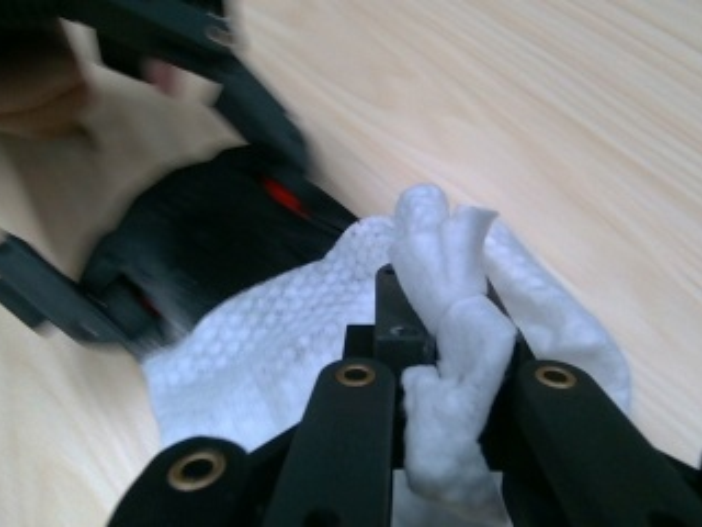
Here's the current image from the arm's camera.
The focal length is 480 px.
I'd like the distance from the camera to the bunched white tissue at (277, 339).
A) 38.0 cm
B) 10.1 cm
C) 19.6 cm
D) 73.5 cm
B
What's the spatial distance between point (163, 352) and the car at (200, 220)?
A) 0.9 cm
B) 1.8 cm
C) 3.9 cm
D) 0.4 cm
C
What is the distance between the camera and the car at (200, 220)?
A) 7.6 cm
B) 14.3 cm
B
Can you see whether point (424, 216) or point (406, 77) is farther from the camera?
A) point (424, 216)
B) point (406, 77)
B
